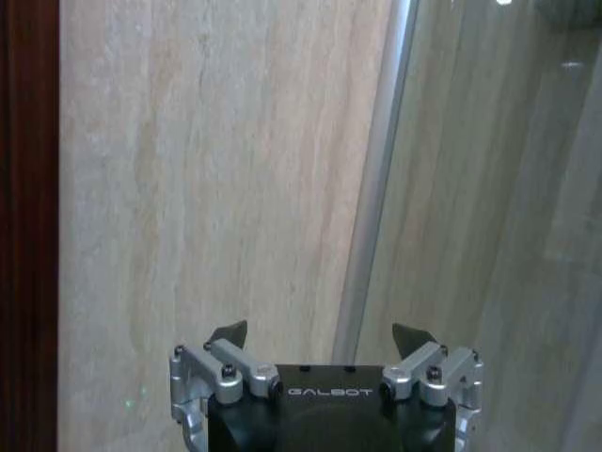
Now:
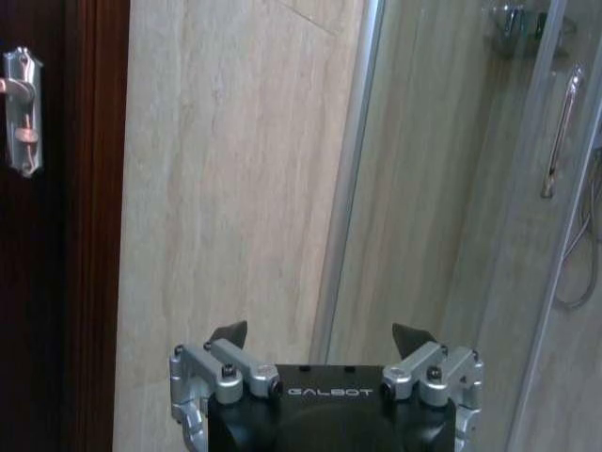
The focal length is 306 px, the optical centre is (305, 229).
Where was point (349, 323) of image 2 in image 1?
[378, 351]
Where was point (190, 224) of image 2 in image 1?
[168, 223]
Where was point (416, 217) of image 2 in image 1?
[477, 216]
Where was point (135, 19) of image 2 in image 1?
out of view
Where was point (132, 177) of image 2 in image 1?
[78, 153]
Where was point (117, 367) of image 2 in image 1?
[62, 424]
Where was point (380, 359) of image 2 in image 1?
hidden
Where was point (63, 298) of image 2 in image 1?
out of view
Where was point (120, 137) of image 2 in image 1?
[54, 90]
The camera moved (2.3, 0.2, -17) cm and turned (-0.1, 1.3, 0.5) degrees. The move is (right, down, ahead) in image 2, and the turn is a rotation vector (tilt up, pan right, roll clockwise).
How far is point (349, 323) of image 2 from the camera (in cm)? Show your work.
Same point in image 1: (378, 351)
Lens distortion: small, but non-square pixels can throw off triangulation
Depth by eye ≈ 80.0 cm
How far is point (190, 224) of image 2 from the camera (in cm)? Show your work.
Same point in image 1: (168, 223)
Lens distortion: small
With the camera's turn undone = (168, 223) rotated by (0.1, -1.3, -0.5) degrees = (160, 224)
Shift in x = 160 - 190 = -30 px
Pixels from centre = 160 - 305 = -145 px
Depth = (focal length * move right - pixels from centre * move ahead) / shift = (306 * 2.3 - (-145) * (-17)) / (-30) = (703.8 - 2465) / (-30) = -1761.2 / (-30) = 58.7 cm
